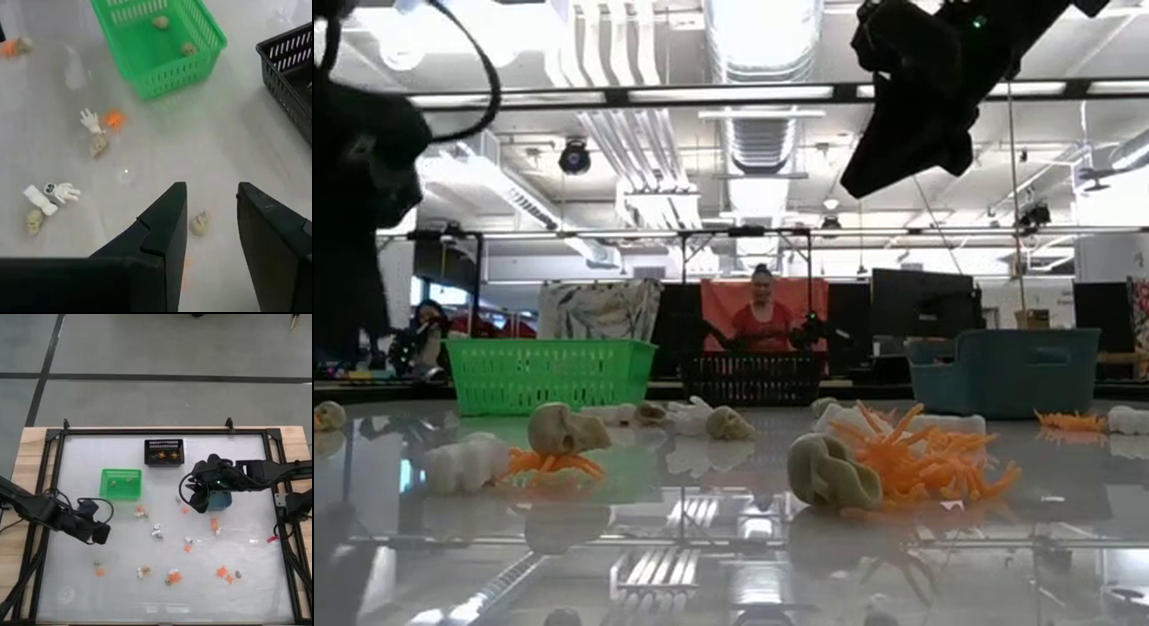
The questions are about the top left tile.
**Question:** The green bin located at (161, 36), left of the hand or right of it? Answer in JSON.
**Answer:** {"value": "left"}

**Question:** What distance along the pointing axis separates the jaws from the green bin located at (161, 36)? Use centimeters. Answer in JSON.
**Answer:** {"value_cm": 30.3}

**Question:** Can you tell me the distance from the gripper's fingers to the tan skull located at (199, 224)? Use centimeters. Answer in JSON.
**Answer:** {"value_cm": 16.5}

